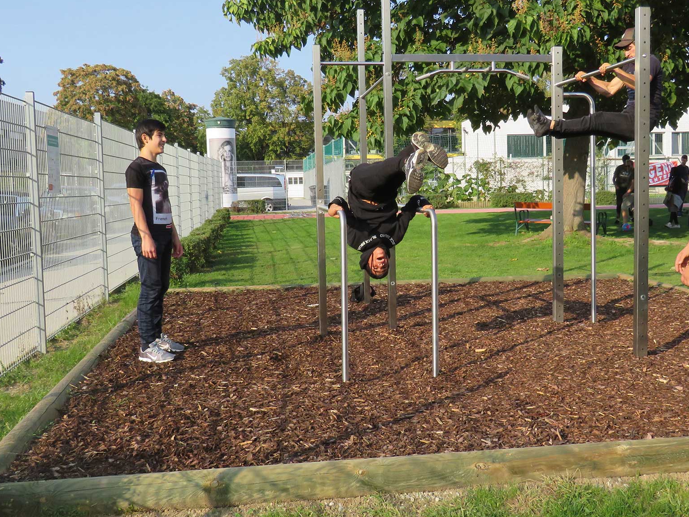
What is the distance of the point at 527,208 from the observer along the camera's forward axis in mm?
16359

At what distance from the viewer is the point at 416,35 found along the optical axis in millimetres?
12278

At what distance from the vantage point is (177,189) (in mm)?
15754

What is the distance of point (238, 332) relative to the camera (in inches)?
271

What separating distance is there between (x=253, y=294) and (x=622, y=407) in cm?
539

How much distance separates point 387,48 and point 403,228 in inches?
72.4

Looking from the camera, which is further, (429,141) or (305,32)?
(305,32)

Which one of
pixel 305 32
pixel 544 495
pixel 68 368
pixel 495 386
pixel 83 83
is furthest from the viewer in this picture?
pixel 83 83

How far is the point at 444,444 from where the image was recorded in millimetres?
3824

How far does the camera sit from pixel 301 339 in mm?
6555

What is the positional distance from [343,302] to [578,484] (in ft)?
6.58

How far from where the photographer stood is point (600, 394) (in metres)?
4.58

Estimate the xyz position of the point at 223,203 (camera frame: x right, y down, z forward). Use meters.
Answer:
(-5.54, -2.55, 33.80)

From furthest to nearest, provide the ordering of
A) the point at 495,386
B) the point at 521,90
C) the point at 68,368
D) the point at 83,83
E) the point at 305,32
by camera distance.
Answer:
1. the point at 83,83
2. the point at 305,32
3. the point at 521,90
4. the point at 68,368
5. the point at 495,386

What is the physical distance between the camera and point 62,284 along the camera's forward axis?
7620mm

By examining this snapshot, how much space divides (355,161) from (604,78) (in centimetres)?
1344

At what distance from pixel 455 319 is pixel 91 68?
50136 mm

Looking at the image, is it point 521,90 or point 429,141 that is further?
point 521,90

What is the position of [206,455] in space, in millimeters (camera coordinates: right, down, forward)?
(-711, 1018, 3856)

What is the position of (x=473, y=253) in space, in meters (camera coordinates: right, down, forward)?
(2.47, -0.10, 13.76)

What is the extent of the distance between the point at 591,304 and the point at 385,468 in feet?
14.3

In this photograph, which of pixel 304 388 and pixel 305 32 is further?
pixel 305 32

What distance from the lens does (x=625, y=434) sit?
3.86 meters
